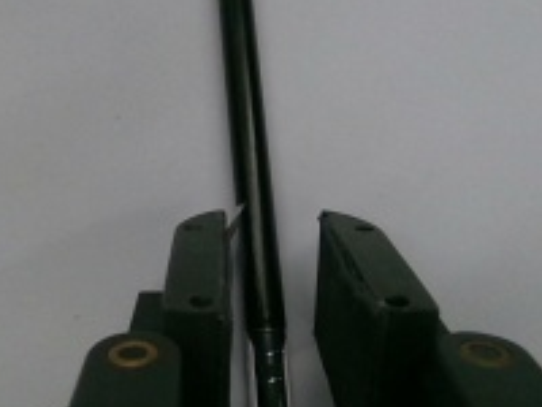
Query: Can you tell if pixel x=299, y=147 is more than 0.17m away from the camera? (yes/no)
Result: No.
Query: Does pixel x=375, y=278 or pixel x=418, y=142 sit farther from the camera?
Result: Pixel x=418, y=142.
Query: Depth reading at pixel x=429, y=402 in m? No need to be exact.
Result: 0.07m.
Query: I'd like the distance from the camera to pixel x=277, y=354. Answer in m. No need to be exact.
Result: 0.09m.
Query: closest to cam between pixel x=399, y=370 and pixel x=304, y=345?
Result: Pixel x=399, y=370.
